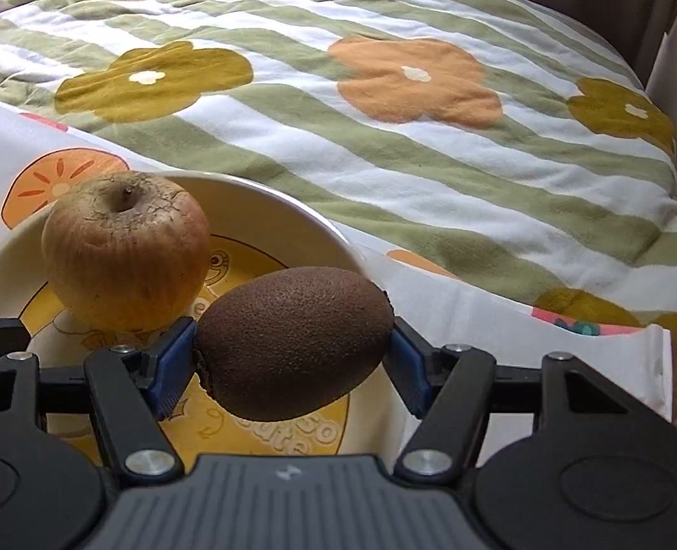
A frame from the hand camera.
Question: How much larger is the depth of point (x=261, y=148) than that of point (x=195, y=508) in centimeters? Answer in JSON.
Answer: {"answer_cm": 48.6}

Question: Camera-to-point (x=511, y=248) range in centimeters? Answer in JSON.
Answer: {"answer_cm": 49.0}

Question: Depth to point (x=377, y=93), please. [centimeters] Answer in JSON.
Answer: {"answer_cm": 63.6}

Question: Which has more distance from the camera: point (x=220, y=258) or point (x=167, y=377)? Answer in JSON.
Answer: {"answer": "point (x=220, y=258)"}

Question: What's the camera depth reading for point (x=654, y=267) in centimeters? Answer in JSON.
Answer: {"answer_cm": 48.3}

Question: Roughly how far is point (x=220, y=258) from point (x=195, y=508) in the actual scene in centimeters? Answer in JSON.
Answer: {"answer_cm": 18.7}

